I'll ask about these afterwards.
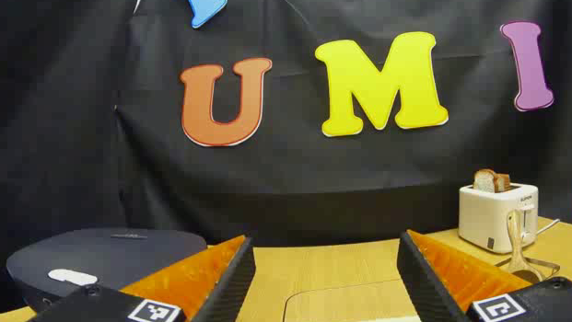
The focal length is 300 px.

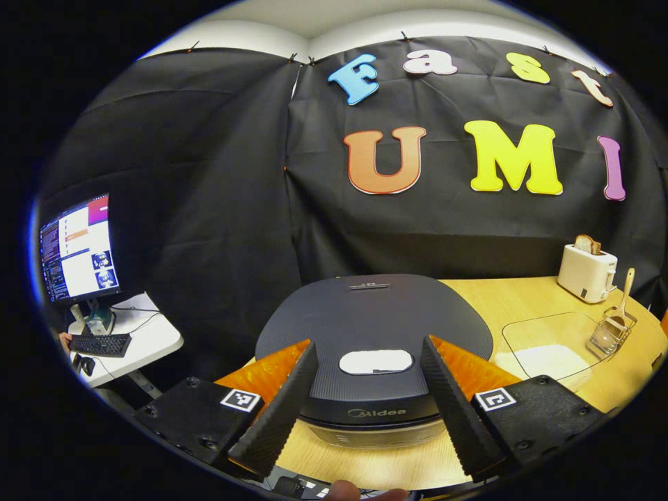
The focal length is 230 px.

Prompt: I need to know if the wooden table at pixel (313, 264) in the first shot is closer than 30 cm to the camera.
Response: no

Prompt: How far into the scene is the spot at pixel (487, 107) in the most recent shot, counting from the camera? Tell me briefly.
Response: I'd say 44.8 cm.

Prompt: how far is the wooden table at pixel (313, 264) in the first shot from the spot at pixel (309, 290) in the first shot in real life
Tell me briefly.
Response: Best guess: 13.3 cm.

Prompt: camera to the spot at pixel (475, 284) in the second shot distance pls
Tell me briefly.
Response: About 61.2 cm from the camera.

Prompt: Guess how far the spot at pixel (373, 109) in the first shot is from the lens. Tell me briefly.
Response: Its depth is about 70.0 cm.

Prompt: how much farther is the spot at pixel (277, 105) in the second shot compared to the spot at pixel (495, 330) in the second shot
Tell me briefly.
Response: Depth difference is 44.9 cm.

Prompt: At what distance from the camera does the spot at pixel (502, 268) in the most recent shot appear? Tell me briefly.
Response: It's roughly 59.1 cm from the lens.

